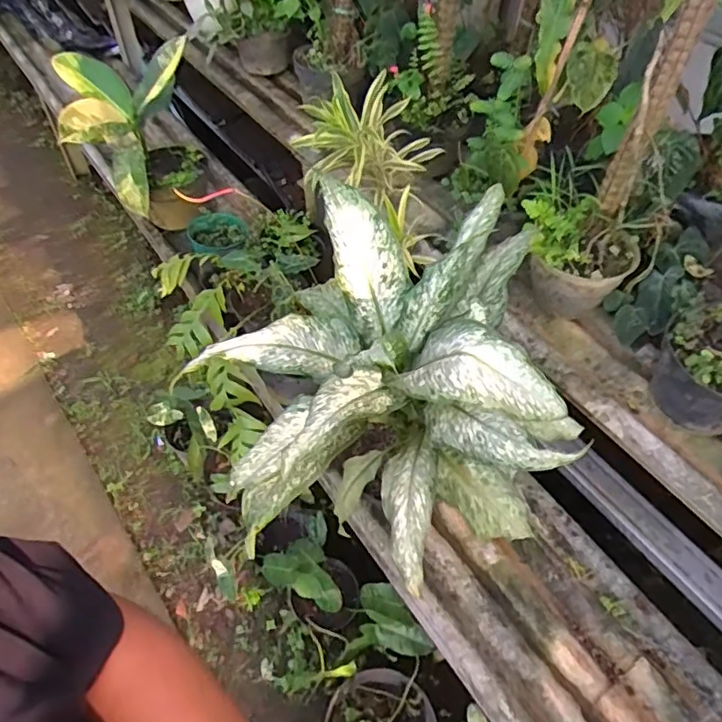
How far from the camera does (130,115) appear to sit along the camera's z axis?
148.9 cm

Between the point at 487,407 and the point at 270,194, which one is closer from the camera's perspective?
the point at 487,407

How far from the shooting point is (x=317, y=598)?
1.274 meters

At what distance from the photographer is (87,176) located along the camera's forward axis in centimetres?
253.7

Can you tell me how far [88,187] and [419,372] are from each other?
7.905 feet

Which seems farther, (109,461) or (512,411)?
(109,461)

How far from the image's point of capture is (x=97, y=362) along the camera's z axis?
194.7 cm

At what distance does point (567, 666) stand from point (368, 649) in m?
0.482

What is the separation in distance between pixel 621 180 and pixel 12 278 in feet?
7.434

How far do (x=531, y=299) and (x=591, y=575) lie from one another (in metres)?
0.520

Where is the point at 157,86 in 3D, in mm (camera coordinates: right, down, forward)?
(-530, -715, 1504)

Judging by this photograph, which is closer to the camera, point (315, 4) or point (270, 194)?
point (315, 4)

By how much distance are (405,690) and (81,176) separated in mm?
2429

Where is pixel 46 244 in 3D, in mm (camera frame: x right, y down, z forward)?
(-1336, -492, 2450)

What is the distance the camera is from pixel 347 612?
52.91 inches

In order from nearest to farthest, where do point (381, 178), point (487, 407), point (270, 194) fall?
point (487, 407)
point (381, 178)
point (270, 194)

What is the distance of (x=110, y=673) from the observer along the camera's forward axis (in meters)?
0.363

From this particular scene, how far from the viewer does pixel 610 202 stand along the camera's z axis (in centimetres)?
87.7

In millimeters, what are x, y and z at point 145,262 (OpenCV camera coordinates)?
(-824, -376, 2206)

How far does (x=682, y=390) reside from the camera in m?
0.823

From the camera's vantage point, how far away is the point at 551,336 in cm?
103.4

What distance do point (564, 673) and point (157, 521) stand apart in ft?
3.611

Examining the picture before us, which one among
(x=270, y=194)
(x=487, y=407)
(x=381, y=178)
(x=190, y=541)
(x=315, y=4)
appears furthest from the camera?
(x=270, y=194)
